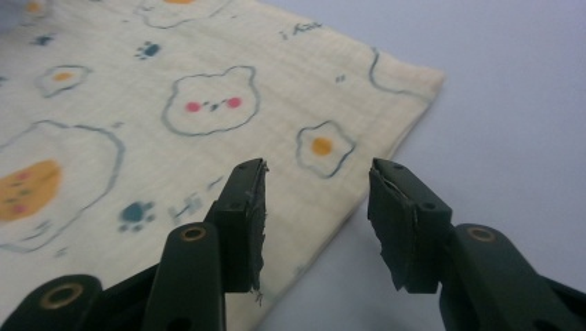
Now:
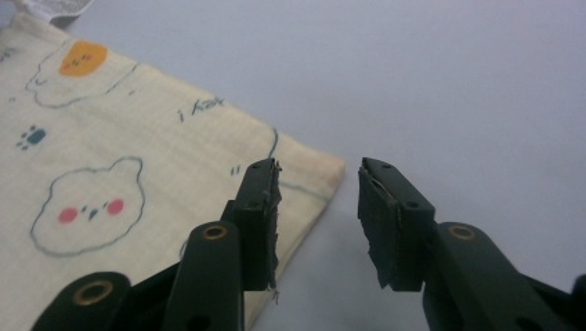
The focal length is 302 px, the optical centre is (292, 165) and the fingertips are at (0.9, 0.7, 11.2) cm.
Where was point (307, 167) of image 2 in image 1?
[410, 76]
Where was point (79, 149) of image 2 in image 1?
[193, 59]
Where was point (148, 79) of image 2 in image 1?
[248, 7]
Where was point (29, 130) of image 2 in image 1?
[144, 45]
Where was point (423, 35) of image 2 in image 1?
out of view
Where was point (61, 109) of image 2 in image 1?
[171, 29]
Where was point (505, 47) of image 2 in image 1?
out of view
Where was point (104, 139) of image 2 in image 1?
[215, 52]
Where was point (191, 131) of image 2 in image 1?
[295, 47]
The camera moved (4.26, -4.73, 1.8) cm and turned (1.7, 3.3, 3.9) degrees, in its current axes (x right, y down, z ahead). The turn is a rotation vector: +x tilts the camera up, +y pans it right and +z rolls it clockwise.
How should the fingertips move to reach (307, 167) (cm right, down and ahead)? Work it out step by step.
In image 1: (410, 76)
Lens distortion: small
With the camera's turn undone = (410, 76) rotated by (-1.7, -3.3, -3.9) degrees = (384, 80)
Disparity in y = 80 − 167 = -87 px
Pixels from centre = 80 − 165 = -85 px
Depth = (focal length × move down − pixels from centre × move ahead) / disparity = (302 × (-4.73) − (-85) × 1.8) / (-87) = (-1428.46 − (-153)) / (-87) = -1275.46 / (-87) = 14.7 cm
Right of the camera = (x − centre x) × depth / focal length = (307 − 292) × 14.7 / 302 = 0.7 cm
Down from the camera = (y − centre y) × depth / focal length = (167 − 165) × 14.7 / 302 = 0.1 cm
Offset = (right, down, depth) − fingertips = (0.7, 0.1, 14.7) − (0.9, 0.7, 11.2) = (-0.2, -0.6, 3.5) cm
Would the fingertips close on that exact spot? no
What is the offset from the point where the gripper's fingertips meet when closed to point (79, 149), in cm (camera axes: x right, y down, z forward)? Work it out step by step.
In image 1: (193, 59)
Lens distortion: small
With the camera's turn undone = (193, 59) rotated by (-1.7, -3.3, -3.9) degrees = (168, 74)
Disparity in x = 168 − 79 = 89 px
Pixels from centre = 168 − 292 = -124 px
Depth = (focal length × move right − pixels from centre × move ahead) / disparity = (302 × 4.26 − (-124) × 1.8) / 89 = (1286.52 − (-223.2)) / 89 = 1509.72 / 89 = 17.0 cm
Right of the camera = (x − centre x) × depth / focal length = (79 − 292) × 17.0 / 302 = -12.0 cm
Down from the camera = (y − centre y) × depth / focal length = (149 − 165) × 17.0 / 302 = -0.9 cm
Offset = (right, down, depth) − fingertips = (-12.0, -0.9, 17.0) − (0.9, 0.7, 11.2) = (-12.9, -1.6, 5.8) cm
Would the fingertips close on that exact spot? no
